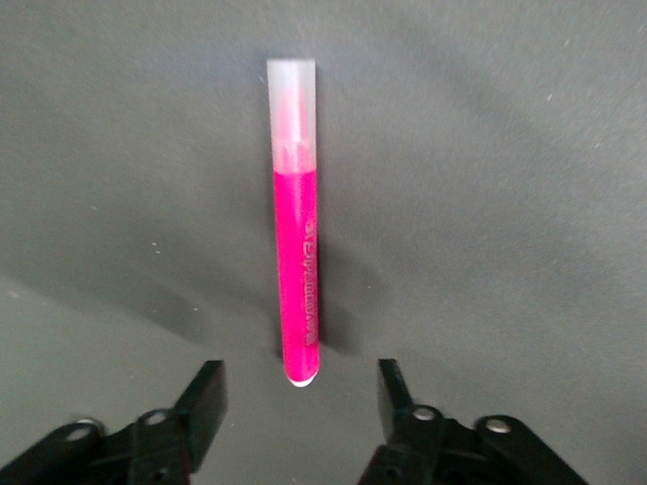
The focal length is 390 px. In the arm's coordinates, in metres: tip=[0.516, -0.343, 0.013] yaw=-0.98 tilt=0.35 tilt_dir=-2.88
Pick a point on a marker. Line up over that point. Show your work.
Marker: pixel (290, 76)
Where the gripper would land: (304, 385)
Error right in the image ≈ 0.002 m
Error up in the image ≈ 0.123 m
Image right, in the arm's axes = (cos(yaw), sin(yaw)) = (cos(-0.98), sin(-0.98)) = (0.557, -0.830)
Image up, in the arm's axes = (-sin(yaw), cos(yaw)) = (0.830, 0.557)
Move = error right · image right + error up · image up = 0.002 · (0.557, -0.830) + 0.123 · (0.830, 0.557) = (0.103, 0.067) m
Goal = tip + move = (0.516, -0.343) + (0.103, 0.067) = (0.619, -0.276) m
Length of the move = √(0.103² + 0.067²) = 0.123 m
Lined up before the move (within 0.02 m)? 0.123 ≥ 0.02, so no
